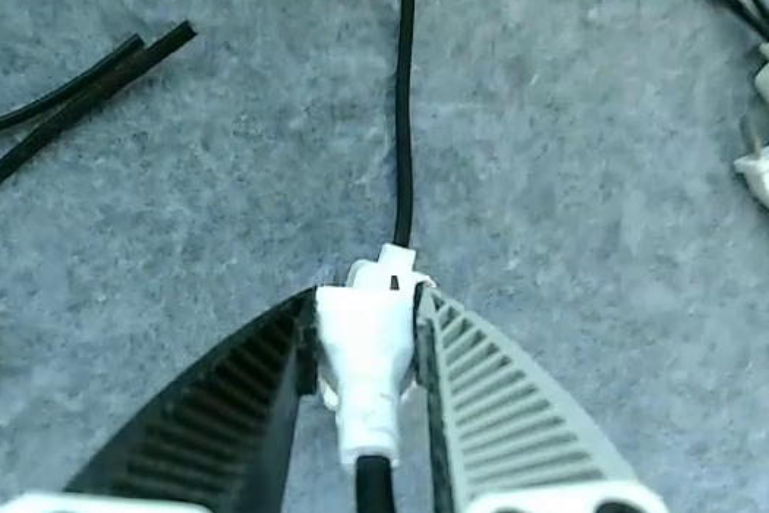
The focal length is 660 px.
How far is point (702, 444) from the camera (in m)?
0.255
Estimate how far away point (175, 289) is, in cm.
22.5
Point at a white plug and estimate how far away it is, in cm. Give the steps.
Position in the image: (365, 318)
Opposite edges: (323, 348), (411, 364)
Size in the image = sqrt((411 - 323)^2 + (364 - 348)^2) = 89 px
Actual size ≈ 1.7 cm
Depth = focal length * actual size / size in the image = 660 * 1.7 / 89 = 12.6 cm
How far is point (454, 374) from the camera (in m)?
0.106
